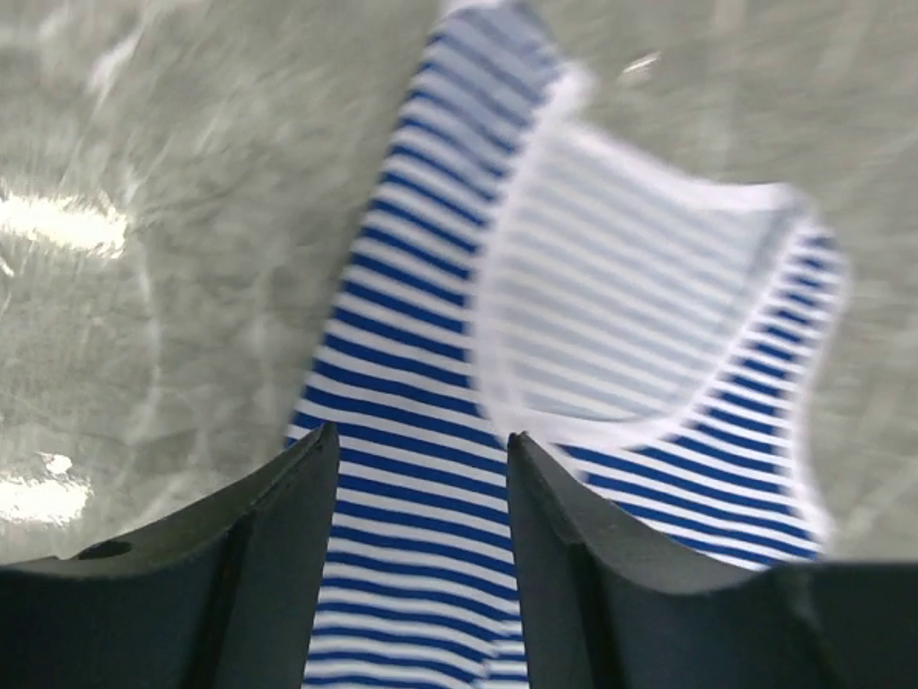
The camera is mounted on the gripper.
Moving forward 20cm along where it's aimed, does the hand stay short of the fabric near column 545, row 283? No
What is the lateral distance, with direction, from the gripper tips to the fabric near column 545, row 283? 4.4cm to the right
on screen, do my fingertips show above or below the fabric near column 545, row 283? Below
